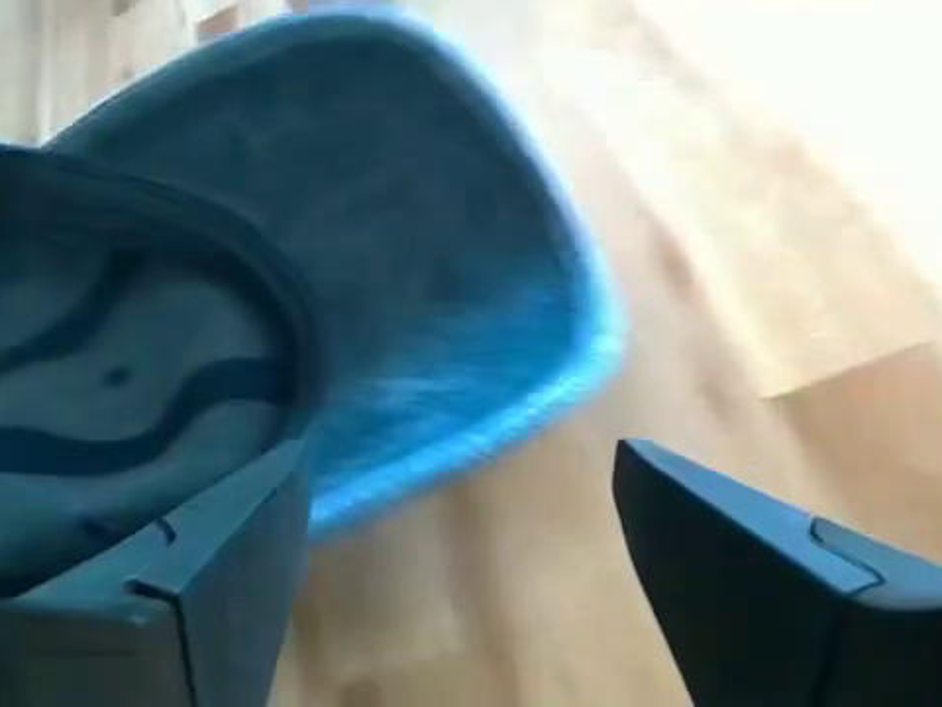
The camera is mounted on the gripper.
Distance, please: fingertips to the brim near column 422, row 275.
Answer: The separation between the fingertips and the brim near column 422, row 275 measures 8.6 cm.
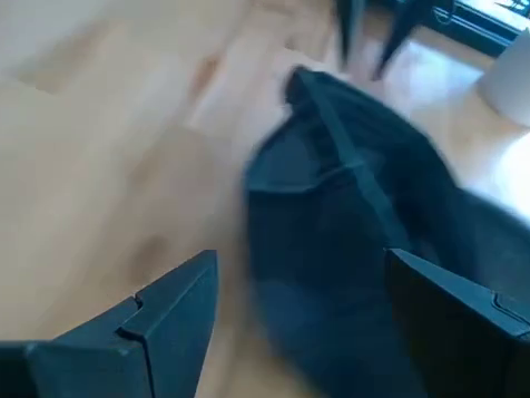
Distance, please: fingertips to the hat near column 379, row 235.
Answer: The separation between the fingertips and the hat near column 379, row 235 measures 7.9 cm.
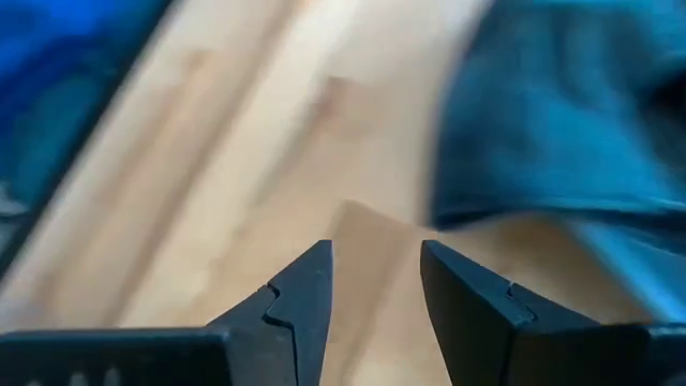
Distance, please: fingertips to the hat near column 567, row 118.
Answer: The separation between the fingertips and the hat near column 567, row 118 measures 11.3 cm.
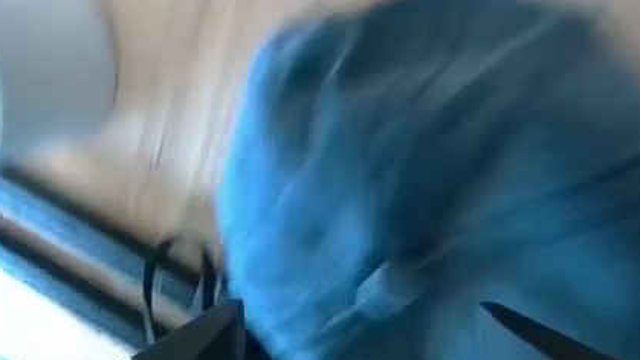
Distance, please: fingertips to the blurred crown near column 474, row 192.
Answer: The separation between the fingertips and the blurred crown near column 474, row 192 measures 11.3 cm.
